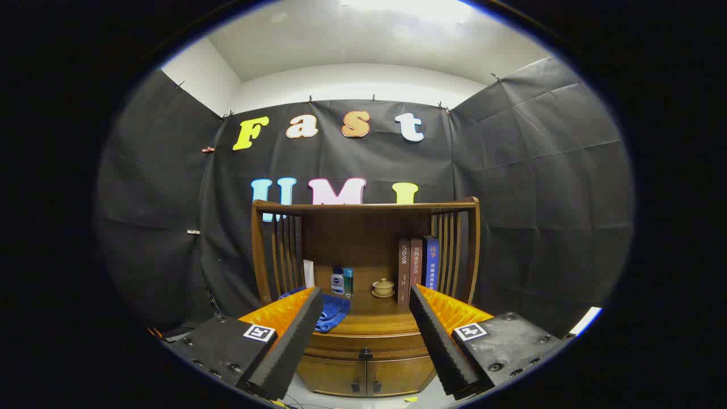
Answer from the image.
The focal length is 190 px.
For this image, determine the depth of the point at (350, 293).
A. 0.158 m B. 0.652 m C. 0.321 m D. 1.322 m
B

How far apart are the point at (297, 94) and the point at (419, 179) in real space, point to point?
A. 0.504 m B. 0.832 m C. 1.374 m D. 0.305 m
C

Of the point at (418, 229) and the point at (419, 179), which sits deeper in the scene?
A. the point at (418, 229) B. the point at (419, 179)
B

